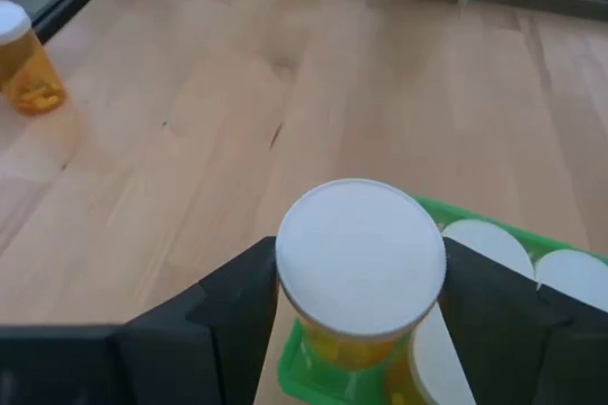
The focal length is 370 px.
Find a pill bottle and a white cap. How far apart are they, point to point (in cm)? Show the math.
Pill bottle: pixel (0, 44), depth ≈ 23.4 cm
White cap: pixel (358, 245), depth ≈ 9.6 cm
Difference in the image plane ≈ 24.3 cm
Depth difference = 23.4 − 9.6 = 13.8 cm
Distance = √(difference in the image plane² + depth difference²) = √(24.3² + 13.8²) = 27.9 cm
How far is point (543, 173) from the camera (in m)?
0.291
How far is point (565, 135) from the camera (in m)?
0.320
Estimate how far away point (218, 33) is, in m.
0.360
